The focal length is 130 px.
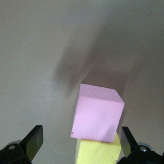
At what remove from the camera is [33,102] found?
0.768 ft

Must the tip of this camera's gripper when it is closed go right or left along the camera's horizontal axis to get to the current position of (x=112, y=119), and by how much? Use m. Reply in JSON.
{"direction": "right", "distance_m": 0.040}

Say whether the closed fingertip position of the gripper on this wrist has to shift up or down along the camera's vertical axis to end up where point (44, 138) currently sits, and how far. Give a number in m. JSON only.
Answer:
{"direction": "down", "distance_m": 0.043}

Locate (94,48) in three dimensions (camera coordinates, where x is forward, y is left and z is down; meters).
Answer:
(0.210, -0.020, -0.053)

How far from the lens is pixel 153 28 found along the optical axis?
200 millimetres

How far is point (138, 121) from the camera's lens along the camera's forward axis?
0.239 meters

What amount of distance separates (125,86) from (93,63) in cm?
6.8

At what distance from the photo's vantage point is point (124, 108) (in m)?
0.233

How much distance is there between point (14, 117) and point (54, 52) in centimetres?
13.8

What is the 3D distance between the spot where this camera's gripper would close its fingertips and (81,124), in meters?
0.014

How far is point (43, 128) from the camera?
0.246m

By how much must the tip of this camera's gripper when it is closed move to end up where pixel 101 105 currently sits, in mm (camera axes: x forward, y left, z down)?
(5, -25, -34)

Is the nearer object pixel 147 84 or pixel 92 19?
pixel 92 19

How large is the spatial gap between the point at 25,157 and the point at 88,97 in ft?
0.312

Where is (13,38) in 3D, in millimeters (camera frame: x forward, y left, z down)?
(210, 104, -67)

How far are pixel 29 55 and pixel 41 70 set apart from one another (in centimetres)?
2.9

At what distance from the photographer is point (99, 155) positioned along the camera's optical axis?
7.25 inches

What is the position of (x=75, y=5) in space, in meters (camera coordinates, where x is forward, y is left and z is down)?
(0.196, 0.009, -0.112)

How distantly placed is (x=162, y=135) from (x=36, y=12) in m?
0.309

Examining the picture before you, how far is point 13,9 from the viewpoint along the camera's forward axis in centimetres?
20.0

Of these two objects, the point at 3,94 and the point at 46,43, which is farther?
the point at 3,94

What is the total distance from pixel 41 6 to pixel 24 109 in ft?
0.557

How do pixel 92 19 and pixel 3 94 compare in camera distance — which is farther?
pixel 3 94

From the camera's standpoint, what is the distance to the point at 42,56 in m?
0.215

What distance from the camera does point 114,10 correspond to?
0.196 meters
